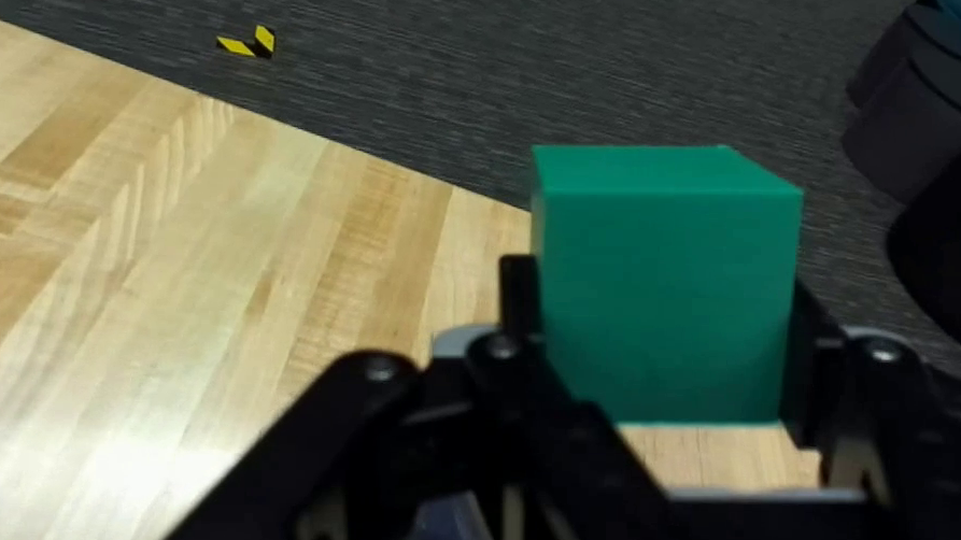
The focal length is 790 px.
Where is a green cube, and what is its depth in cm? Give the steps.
Position in the image: (662, 222)
Edges: (540, 285), (792, 285)
Size in the image = 792 - 540 = 252 px
Real size ≈ 4.5 cm
Distance from the camera = focal length · real size / size in the image = 790 · 4.5 / 252 = 14.1 cm
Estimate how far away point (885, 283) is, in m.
2.24
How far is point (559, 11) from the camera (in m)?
2.73
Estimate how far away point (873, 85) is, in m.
3.00
